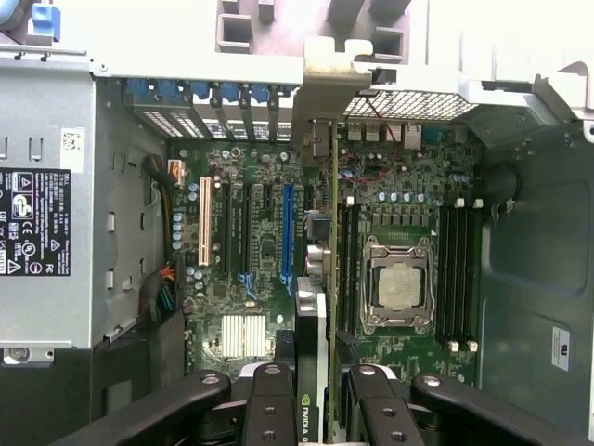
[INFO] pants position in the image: pants not visible
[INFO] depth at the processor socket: 37.4 cm
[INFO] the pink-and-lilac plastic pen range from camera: not in view
